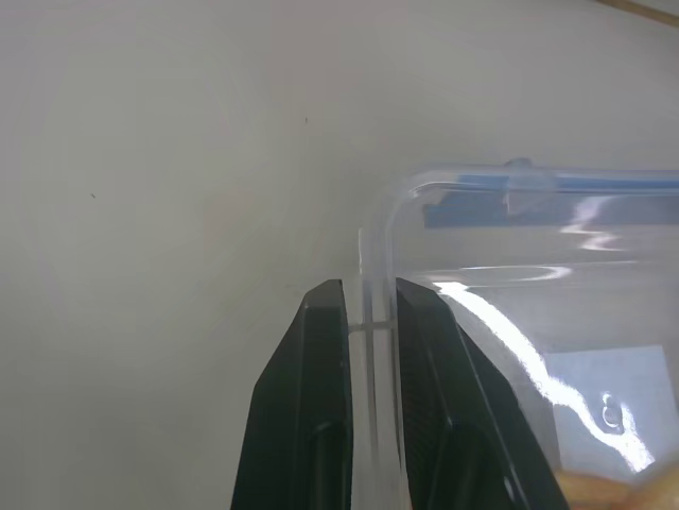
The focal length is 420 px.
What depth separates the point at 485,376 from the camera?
66 mm

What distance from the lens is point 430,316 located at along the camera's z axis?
76 mm

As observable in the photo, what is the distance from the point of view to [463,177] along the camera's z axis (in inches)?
4.01

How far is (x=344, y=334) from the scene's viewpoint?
2.80 inches

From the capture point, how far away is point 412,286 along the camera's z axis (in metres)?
0.09

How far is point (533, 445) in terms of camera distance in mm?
59

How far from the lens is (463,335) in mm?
73

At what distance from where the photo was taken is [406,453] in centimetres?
7.5

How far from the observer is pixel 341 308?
0.08 m
